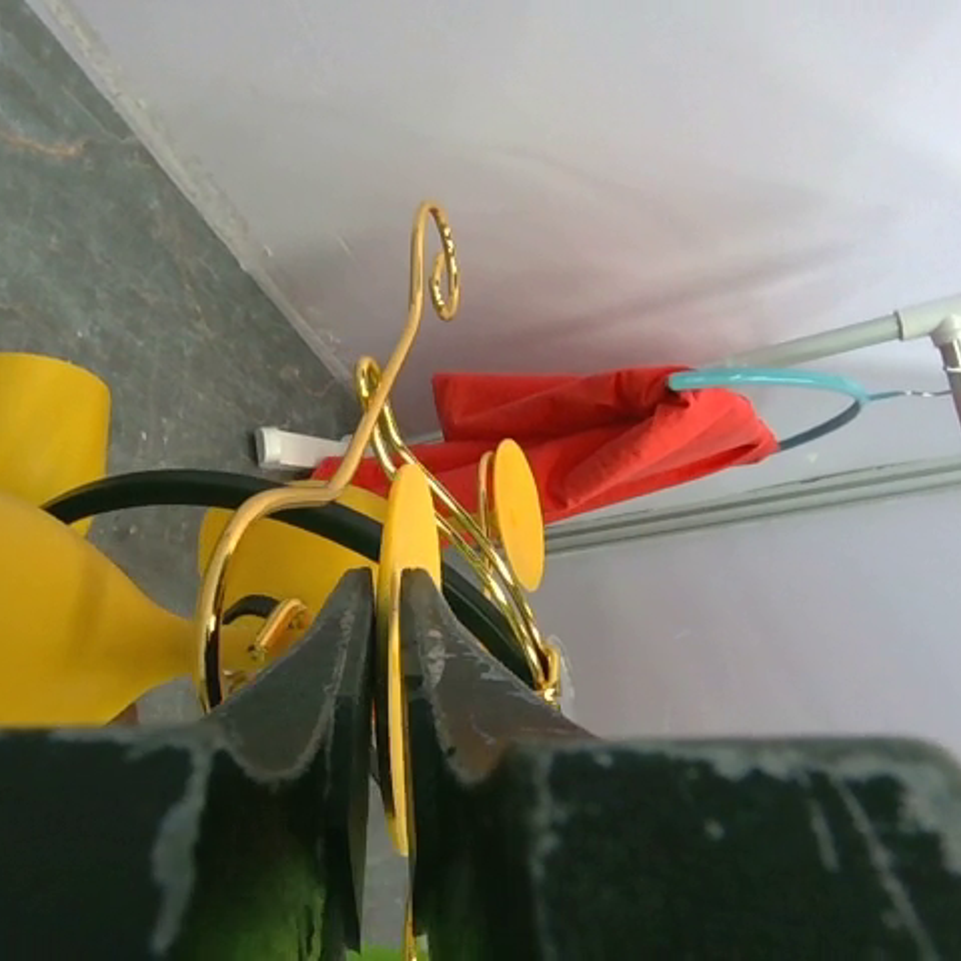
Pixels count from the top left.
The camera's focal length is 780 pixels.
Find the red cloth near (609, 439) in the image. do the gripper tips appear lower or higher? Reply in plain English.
In the image, the gripper tips appear lower than the red cloth near (609, 439).

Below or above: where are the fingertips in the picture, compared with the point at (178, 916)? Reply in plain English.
In the picture, the fingertips are above the point at (178, 916).

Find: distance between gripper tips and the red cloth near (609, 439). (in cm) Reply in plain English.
roughly 43.8 centimeters

